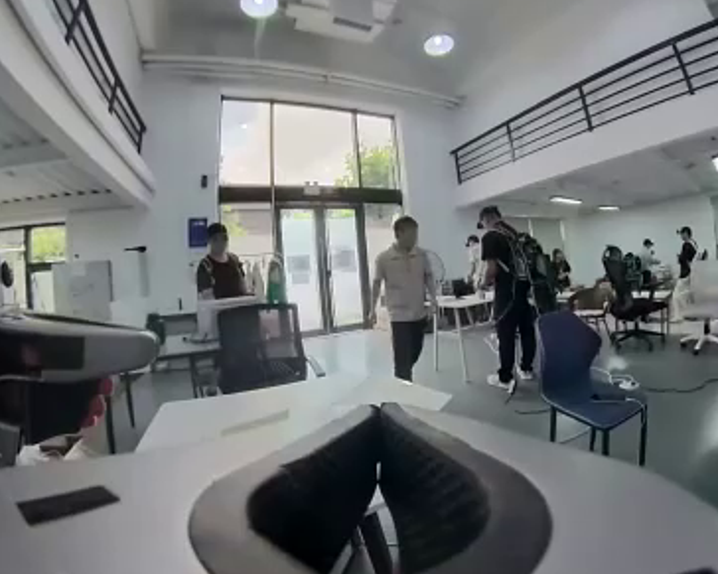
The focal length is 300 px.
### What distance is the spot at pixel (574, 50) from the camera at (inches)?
Maybe 134.6 in.

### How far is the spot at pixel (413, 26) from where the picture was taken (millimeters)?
About 5065 mm from the camera.

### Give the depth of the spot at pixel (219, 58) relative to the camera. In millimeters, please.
Close to 4466 mm.

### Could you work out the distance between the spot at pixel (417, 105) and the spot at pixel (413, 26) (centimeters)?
Around 191.0 cm, point to point.

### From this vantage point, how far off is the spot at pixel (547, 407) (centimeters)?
I'd say 219.3 cm.

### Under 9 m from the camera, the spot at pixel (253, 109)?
yes

